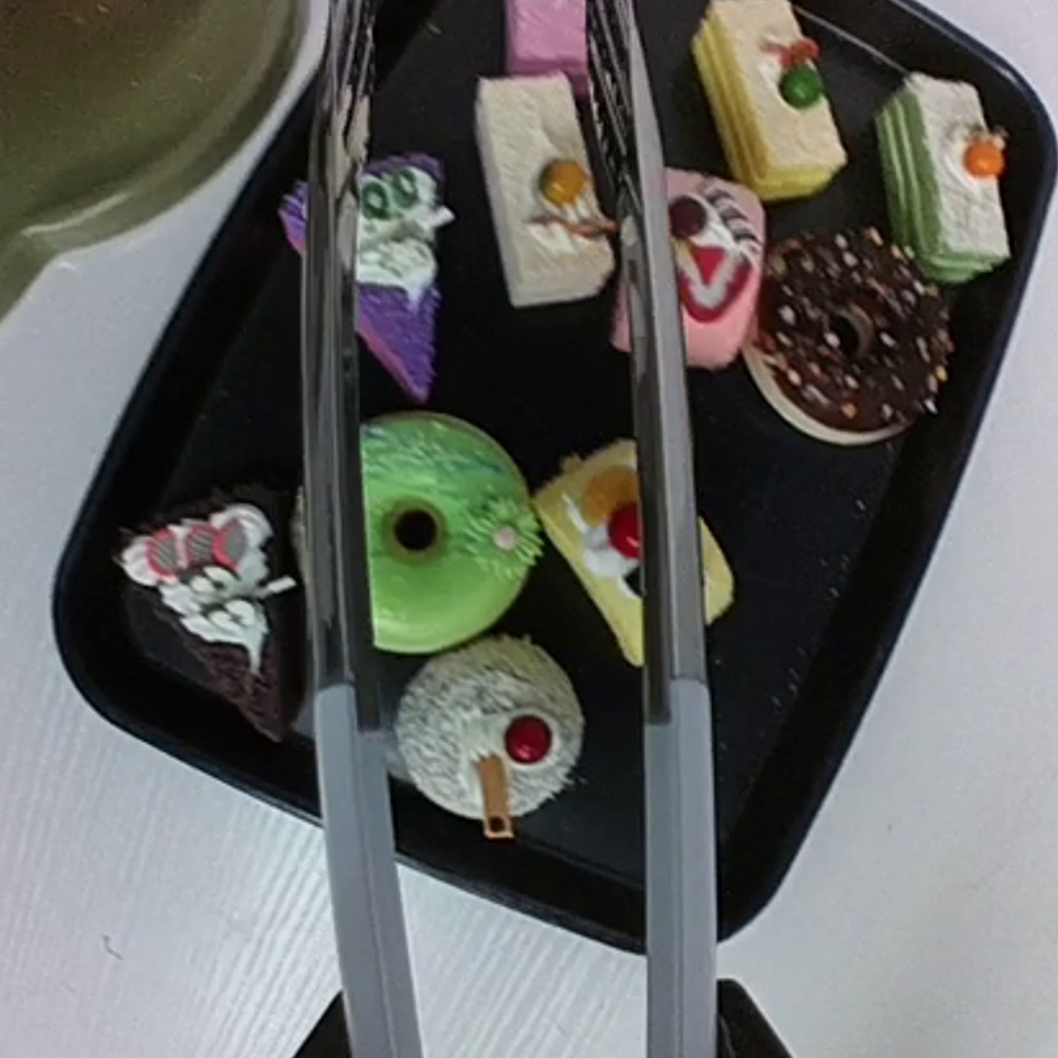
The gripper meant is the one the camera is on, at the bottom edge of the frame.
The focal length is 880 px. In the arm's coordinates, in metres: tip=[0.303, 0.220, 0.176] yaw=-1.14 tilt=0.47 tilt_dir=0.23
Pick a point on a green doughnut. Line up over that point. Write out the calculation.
Green doughnut: pixel (453, 532)
Spot straight below the gripper: (487, 771)
Error right in the image ≈ -0.008 m
Error up in the image ≈ 0.065 m
Image right, in the arm's axes = (cos(yaw), sin(yaw)) = (cos(-1.14), sin(-1.14)) = (0.418, -0.909)
Image up, in the arm's axes = (-sin(yaw), cos(yaw)) = (0.909, 0.418)
Move = error right × image right + error up × image up = -0.008 × (0.418, -0.909) + 0.065 × (0.909, 0.418) = (0.056, 0.034) m
Goal = tip + move = (0.303, 0.220) + (0.056, 0.034) = (0.359, 0.254) m
Length of the move = √(0.056² + 0.034²) = 0.066 m
Lined up before moving (within 0.02 m)? 0.066 ≥ 0.02, so no
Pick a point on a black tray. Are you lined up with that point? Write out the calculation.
Black tray: pixel (825, 527)
Spot straight below the gripper: (487, 771)
Error right in the image ≈ 0.114 m
Error up in the image ≈ 0.068 m
Image right, in the arm's axes = (cos(yaw), sin(yaw)) = (cos(-1.14), sin(-1.14)) = (0.418, -0.909)
Image up, in the arm's axes = (-sin(yaw), cos(yaw)) = (0.909, 0.418)
Move = error right × image right + error up × image up = 0.114 × (0.418, -0.909) + 0.068 × (0.909, 0.418) = (0.109, -0.075) m
Goal = tip + move = (0.303, 0.220) + (0.109, -0.075) = (0.412, 0.145) m
Length of the move = √(0.109² + (-0.075)²) = 0.132 m
Lined up (within 0.02 m)? 0.132 ≥ 0.02, so no
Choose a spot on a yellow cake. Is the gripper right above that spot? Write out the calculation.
Yellow cake: pixel (756, 62)
Spot straight below the gripper: (487, 771)
Error right in the image ≈ 0.085 m
Error up in the image ≈ 0.213 m
Image right, in the arm's axes = (cos(yaw), sin(yaw)) = (cos(-1.14), sin(-1.14)) = (0.418, -0.909)
Image up, in the arm's axes = (-sin(yaw), cos(yaw)) = (0.909, 0.418)
Move = error right × image right + error up × image up = 0.085 × (0.418, -0.909) + 0.213 × (0.909, 0.418) = (0.229, 0.012) m
Goal = tip + move = (0.303, 0.220) + (0.229, 0.012) = (0.532, 0.232) m
Length of the move = √(0.229² + 0.012²) = 0.229 m
Lined up (within 0.02 m)? 0.229 ≥ 0.02, so no
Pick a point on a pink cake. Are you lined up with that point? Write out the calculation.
Pink cake: pixel (715, 219)
Spot straight below the gripper: (487, 771)
Error right in the image ≈ 0.061 m
Error up in the image ≈ 0.148 m
Image right, in the arm's axes = (cos(yaw), sin(yaw)) = (cos(-1.14), sin(-1.14)) = (0.418, -0.909)
Image up, in the arm's axes = (-sin(yaw), cos(yaw)) = (0.909, 0.418)
Move = error right × image right + error up × image up = 0.061 × (0.418, -0.909) + 0.148 × (0.909, 0.418) = (0.160, 0.006) m
Goal = tip + move = (0.303, 0.220) + (0.160, 0.006) = (0.463, 0.226) m
Length of the move = √(0.160² + 0.006²) = 0.160 m
Lined up (within 0.02 m)? 0.160 ≥ 0.02, so no
